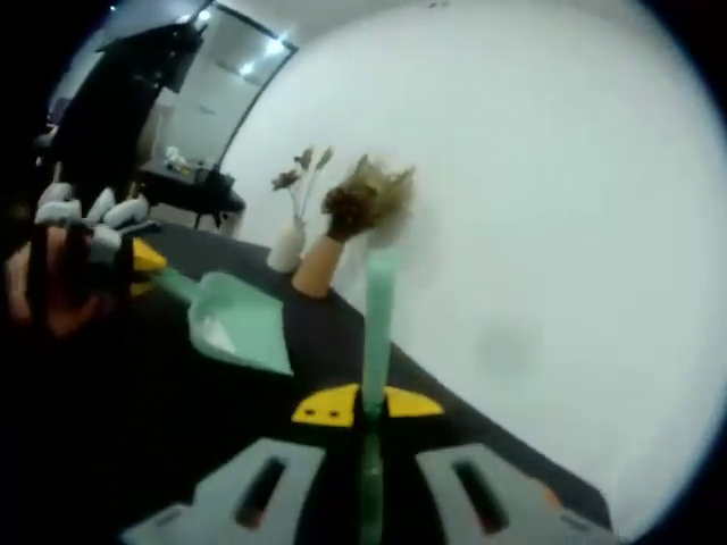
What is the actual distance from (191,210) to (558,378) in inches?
59.46

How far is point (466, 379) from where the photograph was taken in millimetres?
425

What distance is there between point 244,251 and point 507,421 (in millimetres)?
727

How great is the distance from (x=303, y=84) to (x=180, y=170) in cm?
92.2

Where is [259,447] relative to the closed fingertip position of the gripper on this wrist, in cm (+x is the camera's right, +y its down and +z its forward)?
(-4.5, -0.4, -7.7)

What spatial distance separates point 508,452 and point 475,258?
1.275ft

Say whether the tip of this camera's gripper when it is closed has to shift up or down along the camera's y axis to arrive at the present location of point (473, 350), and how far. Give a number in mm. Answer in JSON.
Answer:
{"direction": "down", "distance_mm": 97}

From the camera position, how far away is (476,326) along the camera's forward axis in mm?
433

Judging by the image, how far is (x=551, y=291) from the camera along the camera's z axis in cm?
35.3

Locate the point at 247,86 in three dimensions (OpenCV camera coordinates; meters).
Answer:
(-1.215, -1.808, 1.531)

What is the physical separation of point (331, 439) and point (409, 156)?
64.7 cm

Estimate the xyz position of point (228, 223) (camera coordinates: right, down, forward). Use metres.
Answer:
(-0.847, -0.298, 1.202)

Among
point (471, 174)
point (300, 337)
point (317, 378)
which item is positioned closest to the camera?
point (317, 378)

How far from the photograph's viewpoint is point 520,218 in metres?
0.40

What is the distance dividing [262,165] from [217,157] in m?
1.22

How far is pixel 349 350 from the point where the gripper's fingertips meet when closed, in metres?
0.29

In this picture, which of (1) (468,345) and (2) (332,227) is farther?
(2) (332,227)

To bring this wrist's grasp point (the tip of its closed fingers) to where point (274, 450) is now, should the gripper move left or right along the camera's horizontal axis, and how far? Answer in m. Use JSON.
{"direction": "left", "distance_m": 0.040}

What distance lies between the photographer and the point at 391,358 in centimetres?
45.5

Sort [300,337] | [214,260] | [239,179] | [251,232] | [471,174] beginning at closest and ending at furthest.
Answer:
[300,337] → [214,260] → [471,174] → [251,232] → [239,179]

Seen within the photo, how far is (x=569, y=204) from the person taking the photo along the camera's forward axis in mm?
340

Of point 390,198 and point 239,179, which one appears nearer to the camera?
point 390,198

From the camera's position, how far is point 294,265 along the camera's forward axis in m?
0.59

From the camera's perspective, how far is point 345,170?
2.346 ft

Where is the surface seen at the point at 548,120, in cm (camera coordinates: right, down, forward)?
(41.4, -36.2, 36.0)

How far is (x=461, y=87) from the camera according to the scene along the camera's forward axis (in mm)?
506

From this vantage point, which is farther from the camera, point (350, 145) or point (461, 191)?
point (350, 145)
